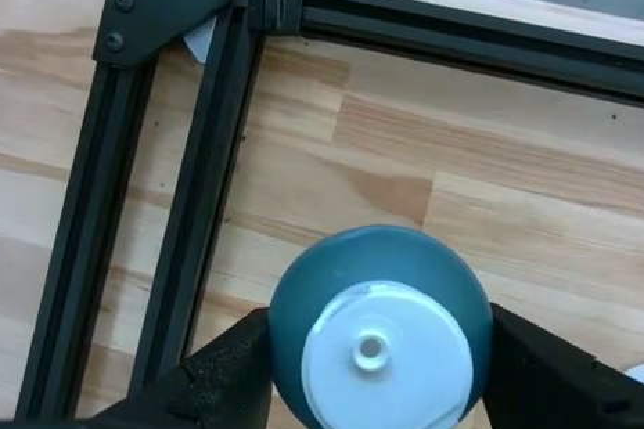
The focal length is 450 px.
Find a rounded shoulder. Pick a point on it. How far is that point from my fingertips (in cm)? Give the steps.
Where the fingertips would meet: at (371, 325), depth ≈ 11.0 cm
Rounded shoulder: at (291, 325), depth ≈ 8.8 cm
Forward = object depth - fingertip depth = 8.8 - 11.0 = -2.2 cm
Right of the fingertips ≈ -1.7 cm
Down from the fingertips ≈ -0.4 cm
Straight-line distance = sqrt(forward^2 + right^2 + down^2) = sqrt((-2.2)^2 + (-1.7)^2 + (-0.4)^2) = 2.8 cm
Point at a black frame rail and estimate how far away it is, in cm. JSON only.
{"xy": [182, 201], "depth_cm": 21.8}
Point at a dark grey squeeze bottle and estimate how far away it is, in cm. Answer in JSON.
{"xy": [377, 332], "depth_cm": 7.8}
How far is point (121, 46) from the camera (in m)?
0.215
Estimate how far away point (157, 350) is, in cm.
22.0
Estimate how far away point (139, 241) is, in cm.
24.1
